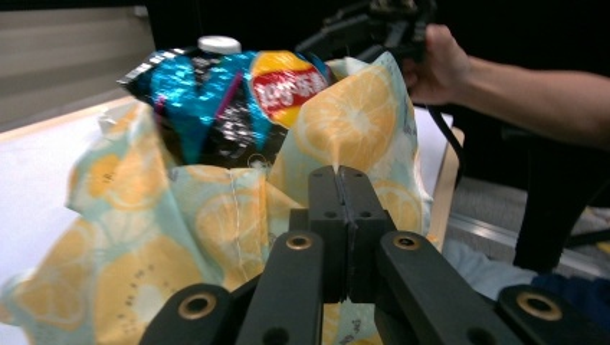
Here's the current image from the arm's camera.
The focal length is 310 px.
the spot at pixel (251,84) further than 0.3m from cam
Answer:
No.
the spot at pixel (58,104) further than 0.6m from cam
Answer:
Yes.
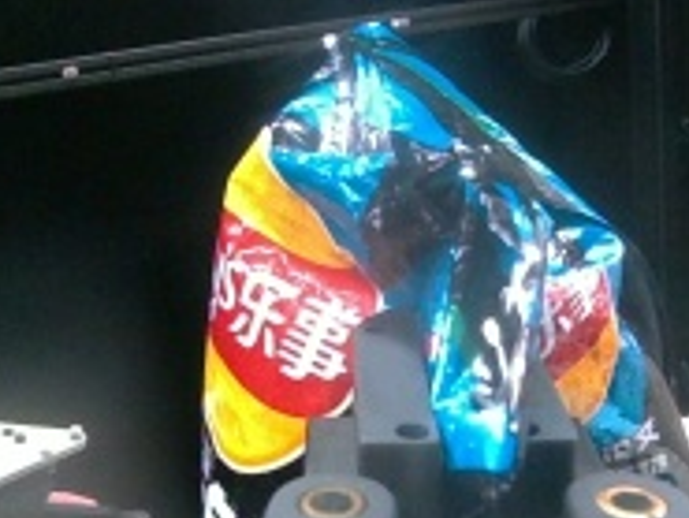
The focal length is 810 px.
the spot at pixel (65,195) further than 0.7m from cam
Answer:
Yes.
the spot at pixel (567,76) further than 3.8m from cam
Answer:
No.
